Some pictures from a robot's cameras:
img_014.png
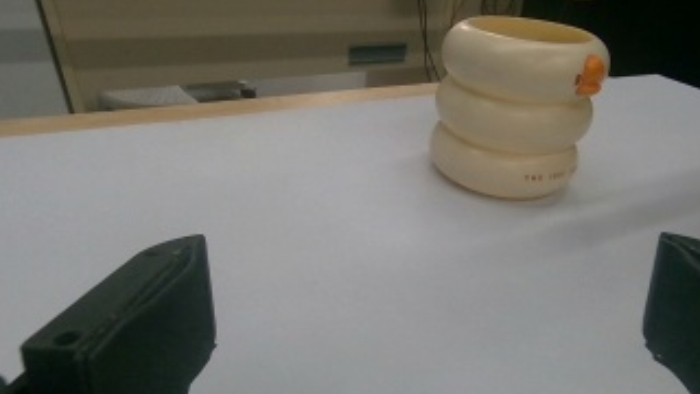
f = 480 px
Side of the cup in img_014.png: right.
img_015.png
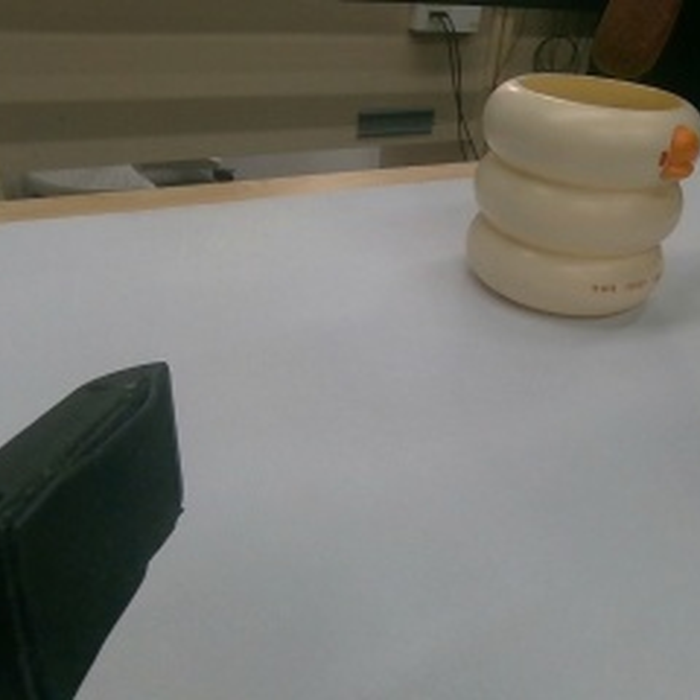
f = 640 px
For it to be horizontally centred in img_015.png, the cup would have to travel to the left.
